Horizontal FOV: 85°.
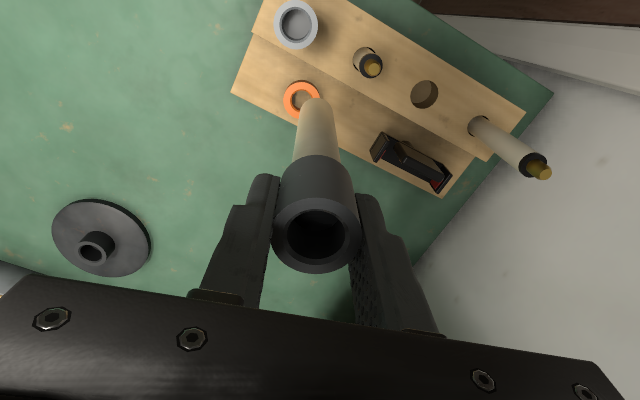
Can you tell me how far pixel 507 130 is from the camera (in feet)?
1.222

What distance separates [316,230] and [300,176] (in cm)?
2.6

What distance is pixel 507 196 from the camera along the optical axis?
39.5 centimetres

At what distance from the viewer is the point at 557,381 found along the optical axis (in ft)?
0.217

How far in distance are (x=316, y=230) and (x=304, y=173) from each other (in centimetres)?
2.6

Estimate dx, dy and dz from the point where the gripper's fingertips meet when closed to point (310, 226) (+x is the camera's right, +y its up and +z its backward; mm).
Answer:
(-1, -9, 9)

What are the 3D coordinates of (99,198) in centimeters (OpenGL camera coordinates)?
(-27.6, 0.2, -44.1)

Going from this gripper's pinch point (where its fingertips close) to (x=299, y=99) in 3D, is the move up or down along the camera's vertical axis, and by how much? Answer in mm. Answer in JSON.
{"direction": "up", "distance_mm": 109}

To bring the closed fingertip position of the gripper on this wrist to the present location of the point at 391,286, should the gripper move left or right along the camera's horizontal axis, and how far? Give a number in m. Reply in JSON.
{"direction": "right", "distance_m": 0.023}

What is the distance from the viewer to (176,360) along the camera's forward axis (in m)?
0.052

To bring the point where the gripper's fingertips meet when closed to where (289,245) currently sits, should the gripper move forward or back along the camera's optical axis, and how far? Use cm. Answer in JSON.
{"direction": "back", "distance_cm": 2.7}

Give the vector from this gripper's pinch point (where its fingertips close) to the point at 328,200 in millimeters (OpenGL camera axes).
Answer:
(6, 2, 38)

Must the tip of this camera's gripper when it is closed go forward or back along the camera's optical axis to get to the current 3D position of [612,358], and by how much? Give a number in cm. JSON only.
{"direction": "forward", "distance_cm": 8.9}

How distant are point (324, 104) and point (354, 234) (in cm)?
14.7

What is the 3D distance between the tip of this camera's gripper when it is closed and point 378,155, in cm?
21.7

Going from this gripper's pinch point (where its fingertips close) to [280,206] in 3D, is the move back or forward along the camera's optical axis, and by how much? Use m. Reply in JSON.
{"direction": "back", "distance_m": 0.032}

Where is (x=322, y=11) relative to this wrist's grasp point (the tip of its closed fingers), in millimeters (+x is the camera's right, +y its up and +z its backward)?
(5, 170, -162)

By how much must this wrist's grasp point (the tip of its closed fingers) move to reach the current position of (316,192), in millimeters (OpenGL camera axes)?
(2, 4, 35)

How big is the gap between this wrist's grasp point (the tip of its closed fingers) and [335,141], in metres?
0.051

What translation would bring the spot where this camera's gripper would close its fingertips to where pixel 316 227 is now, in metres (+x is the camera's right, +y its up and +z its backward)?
(0.001, -0.009, 0.009)
